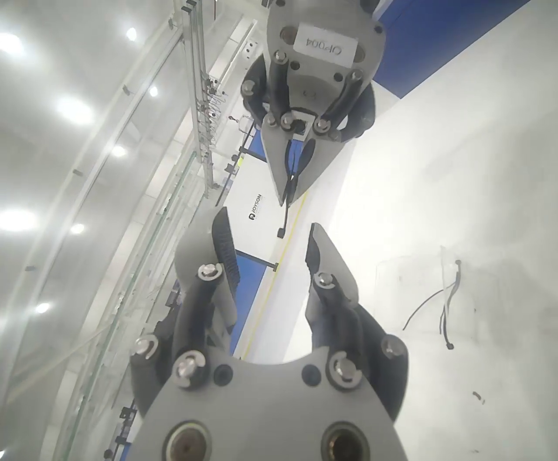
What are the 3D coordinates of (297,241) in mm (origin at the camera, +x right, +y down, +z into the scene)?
(358, 147, 2865)

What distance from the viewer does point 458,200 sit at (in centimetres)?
25.7

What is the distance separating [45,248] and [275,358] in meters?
3.487

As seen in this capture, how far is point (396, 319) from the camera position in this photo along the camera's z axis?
27.5 centimetres

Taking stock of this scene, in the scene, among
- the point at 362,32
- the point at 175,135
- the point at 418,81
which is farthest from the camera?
the point at 175,135

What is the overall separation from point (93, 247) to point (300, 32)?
508.5cm

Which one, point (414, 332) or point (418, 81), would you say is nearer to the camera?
point (414, 332)

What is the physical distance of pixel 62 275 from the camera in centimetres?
336.5

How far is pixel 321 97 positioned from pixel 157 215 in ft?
17.772

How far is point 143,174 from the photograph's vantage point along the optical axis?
453.2 cm

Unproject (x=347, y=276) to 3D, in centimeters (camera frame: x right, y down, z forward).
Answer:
(3.4, 2.1, 9.2)

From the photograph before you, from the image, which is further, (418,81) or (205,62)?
(205,62)

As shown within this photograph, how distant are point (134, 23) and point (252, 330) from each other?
5237mm

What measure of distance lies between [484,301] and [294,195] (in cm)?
22.1

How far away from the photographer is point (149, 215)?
15.548ft

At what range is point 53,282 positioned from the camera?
3.219 metres

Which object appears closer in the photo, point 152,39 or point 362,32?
point 362,32

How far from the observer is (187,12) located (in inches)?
136.18

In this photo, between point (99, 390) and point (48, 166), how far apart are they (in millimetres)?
4554

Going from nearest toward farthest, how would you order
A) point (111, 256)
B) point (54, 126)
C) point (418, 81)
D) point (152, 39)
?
1. point (418, 81)
2. point (54, 126)
3. point (152, 39)
4. point (111, 256)

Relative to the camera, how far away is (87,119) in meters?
2.947

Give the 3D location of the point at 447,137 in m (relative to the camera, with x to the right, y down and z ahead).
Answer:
(0.276, -0.146, 0.310)

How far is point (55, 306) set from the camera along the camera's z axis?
3.357 meters
